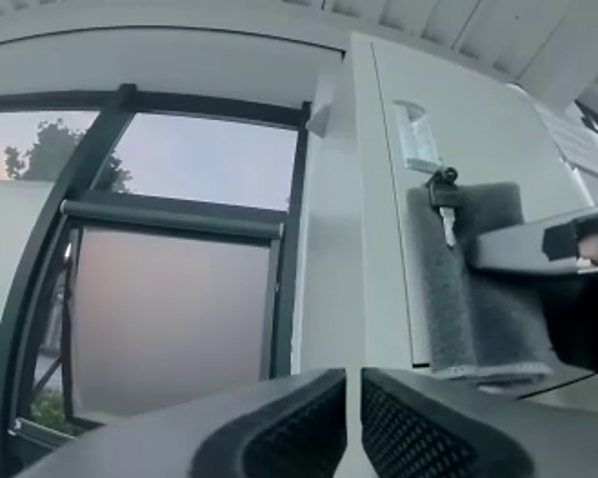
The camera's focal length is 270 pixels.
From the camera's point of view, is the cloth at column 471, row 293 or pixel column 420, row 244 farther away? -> My answer is pixel column 420, row 244.
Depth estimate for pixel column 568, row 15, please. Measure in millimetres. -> Roughly 751 millimetres from the viewpoint.
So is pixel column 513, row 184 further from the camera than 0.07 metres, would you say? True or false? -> True
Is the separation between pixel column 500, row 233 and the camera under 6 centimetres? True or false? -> False
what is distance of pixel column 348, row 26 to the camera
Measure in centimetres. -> Somewhere near 109.2 centimetres.
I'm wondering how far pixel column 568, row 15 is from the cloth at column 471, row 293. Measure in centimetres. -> Just about 185.2 centimetres.
